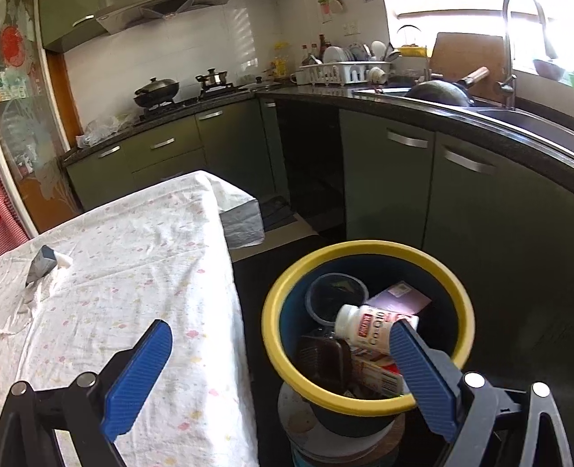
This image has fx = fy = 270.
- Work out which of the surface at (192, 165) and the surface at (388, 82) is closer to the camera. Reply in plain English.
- It looks like the surface at (388, 82) is nearer.
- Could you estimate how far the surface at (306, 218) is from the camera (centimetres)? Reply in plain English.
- Depth: 150.2 centimeters.
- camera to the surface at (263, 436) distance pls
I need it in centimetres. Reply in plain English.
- 67.9 centimeters, roughly.
